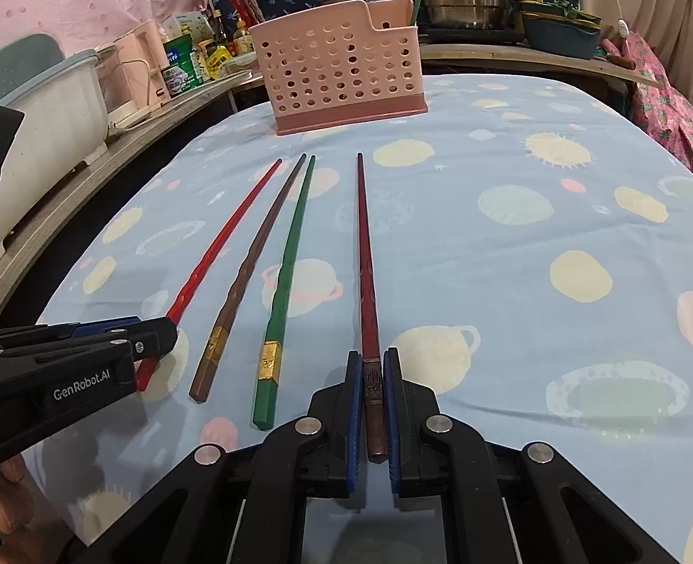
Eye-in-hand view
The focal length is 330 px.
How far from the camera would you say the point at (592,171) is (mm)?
approximately 195mm
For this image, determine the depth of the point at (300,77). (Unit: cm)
approximately 31.8cm
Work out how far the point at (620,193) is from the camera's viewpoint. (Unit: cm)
approximately 17.0cm
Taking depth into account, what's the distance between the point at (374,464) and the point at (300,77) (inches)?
approximately 14.6in
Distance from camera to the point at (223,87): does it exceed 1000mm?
no
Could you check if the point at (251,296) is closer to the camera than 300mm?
yes
